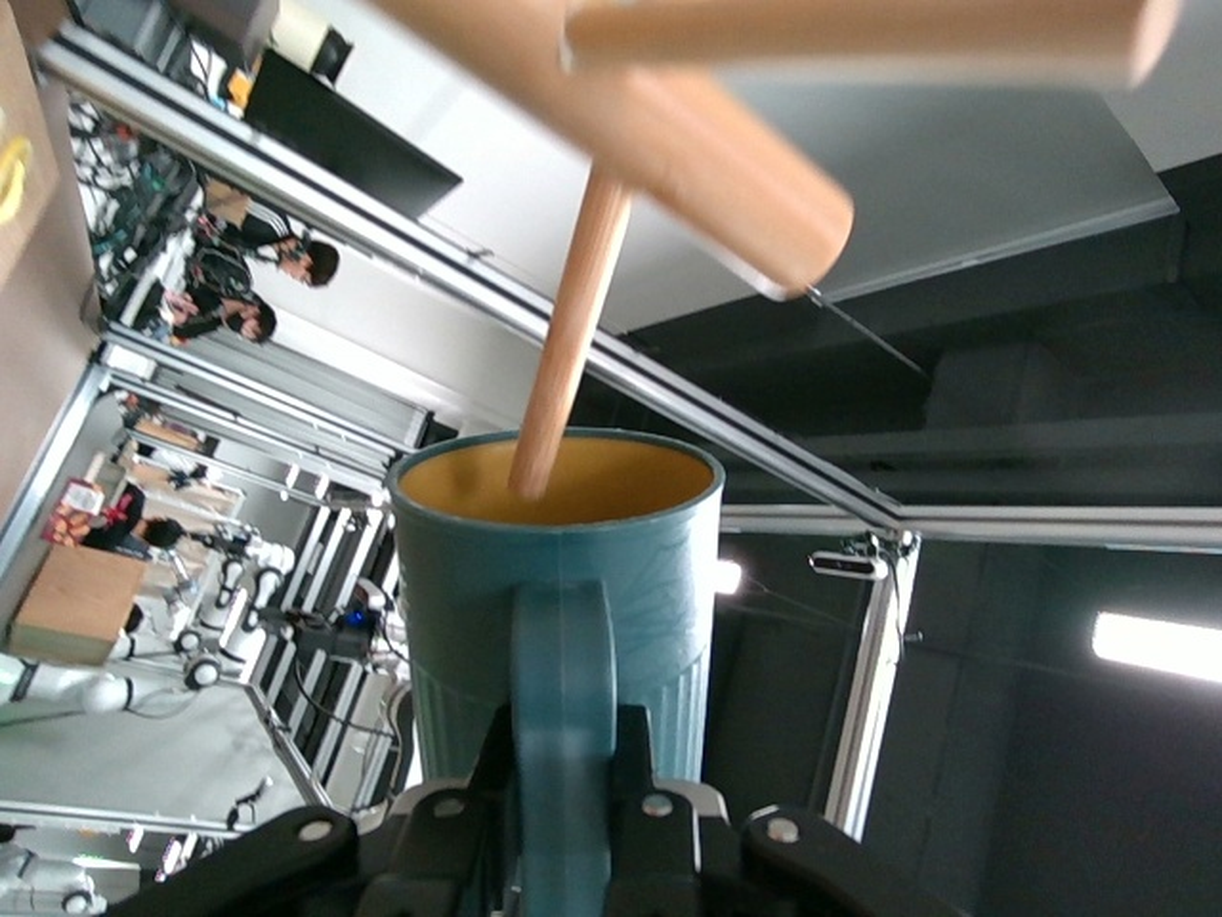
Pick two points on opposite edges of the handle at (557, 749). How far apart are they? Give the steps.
Physical size ≈ 1.6 cm
Endpoints: (516, 749), (613, 749)
Apparent size = 613 - 516 = 97 px
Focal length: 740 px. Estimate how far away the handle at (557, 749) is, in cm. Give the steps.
Distance = focal length · physical size / apparent size = 740 · 1.6 / 97 = 12.2 cm
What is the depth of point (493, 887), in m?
0.128
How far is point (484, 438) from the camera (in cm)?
19.7
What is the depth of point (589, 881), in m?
0.130
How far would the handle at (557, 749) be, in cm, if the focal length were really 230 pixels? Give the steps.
Distance = focal length · physical size / apparent size = 230 · 1.6 / 97 = 3.8 cm
